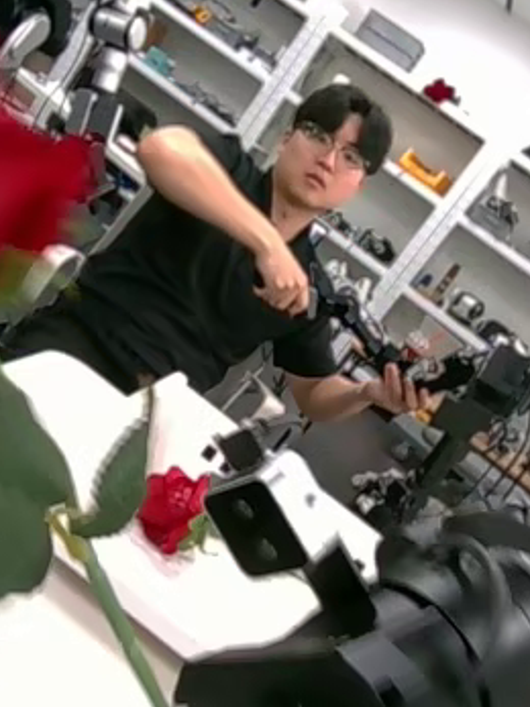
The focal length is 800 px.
(1) Which sits closer to the camera, the spot at (x=290, y=170) or the spot at (x=327, y=461), in this frame? Tell me briefly.
Solution: The spot at (x=290, y=170) sits closer.
(2) What's the depth to the spot at (x=210, y=585)? Tell me briefly.
Solution: 0.77 meters or so.
(3) How far away does the spot at (x=139, y=45) sit from the point where this was shot? Tell me briefly.
Solution: 2.01 meters, roughly.
(4) From where this photo was taken, how far away is the spot at (x=341, y=176)? Tell me briefly.
Solution: The spot at (x=341, y=176) sits about 1.42 meters away.
